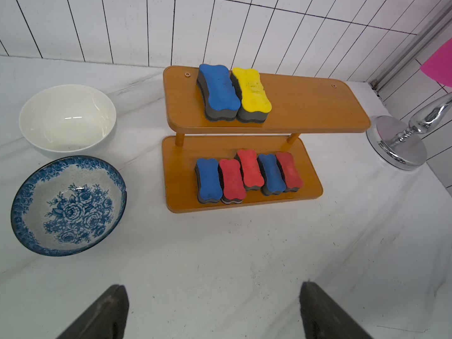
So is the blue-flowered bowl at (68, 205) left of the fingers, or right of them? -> Going by the photo, left.
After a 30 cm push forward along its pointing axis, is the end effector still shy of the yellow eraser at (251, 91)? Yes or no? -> no
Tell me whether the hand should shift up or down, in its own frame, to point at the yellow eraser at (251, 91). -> You'd move up.
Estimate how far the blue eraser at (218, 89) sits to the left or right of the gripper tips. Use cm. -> About 1.2 cm right.
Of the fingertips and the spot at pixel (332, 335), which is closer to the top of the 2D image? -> The fingertips are closer to the top edge than the spot at pixel (332, 335).
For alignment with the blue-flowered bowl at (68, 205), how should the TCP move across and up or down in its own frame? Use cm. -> Go 18.9 cm left and 8.0 cm down.
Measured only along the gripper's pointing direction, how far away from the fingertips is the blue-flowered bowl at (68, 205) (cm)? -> Around 17.3 cm forward.
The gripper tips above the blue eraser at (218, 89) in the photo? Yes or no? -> No.
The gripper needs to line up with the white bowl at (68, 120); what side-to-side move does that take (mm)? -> It comes to 222 mm left.
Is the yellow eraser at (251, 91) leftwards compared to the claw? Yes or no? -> no
